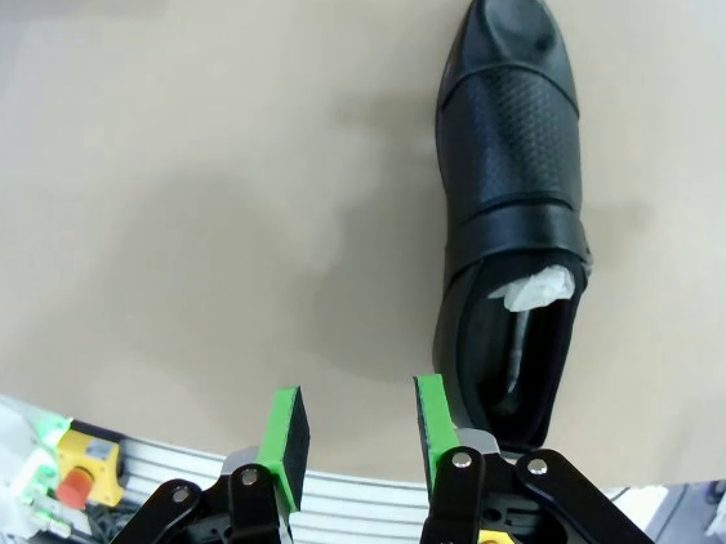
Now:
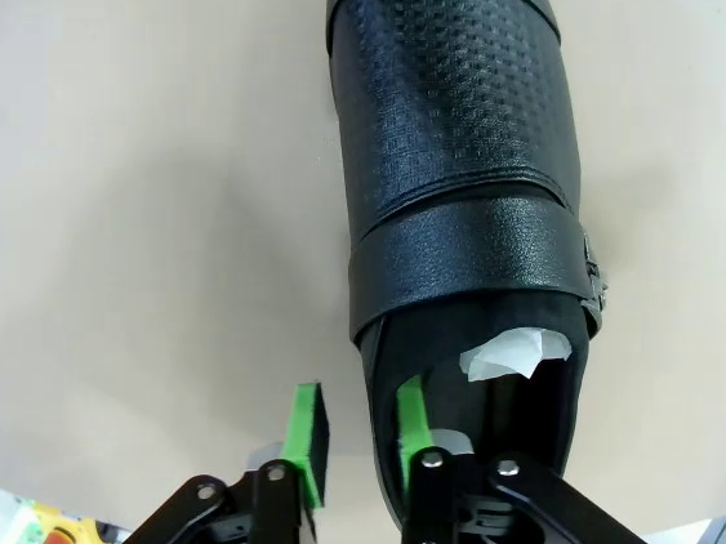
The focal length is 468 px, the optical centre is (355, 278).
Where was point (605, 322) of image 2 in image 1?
[582, 304]
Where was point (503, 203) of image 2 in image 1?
[545, 207]
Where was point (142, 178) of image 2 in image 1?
[291, 160]
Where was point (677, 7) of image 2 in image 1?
[656, 100]
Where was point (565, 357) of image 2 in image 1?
[568, 297]
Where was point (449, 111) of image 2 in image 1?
[522, 156]
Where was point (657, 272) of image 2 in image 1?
[620, 274]
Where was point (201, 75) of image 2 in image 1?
[349, 98]
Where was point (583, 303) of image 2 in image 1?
[582, 264]
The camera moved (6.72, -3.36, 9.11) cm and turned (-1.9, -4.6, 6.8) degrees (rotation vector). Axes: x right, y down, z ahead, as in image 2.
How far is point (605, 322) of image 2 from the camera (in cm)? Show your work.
In image 1: (582, 304)
Lens distortion: too large to triangulate
Depth ≈ 20.5 cm
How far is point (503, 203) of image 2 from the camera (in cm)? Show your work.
In image 1: (545, 207)
Lens distortion: too large to triangulate
Depth ≈ 10.8 cm
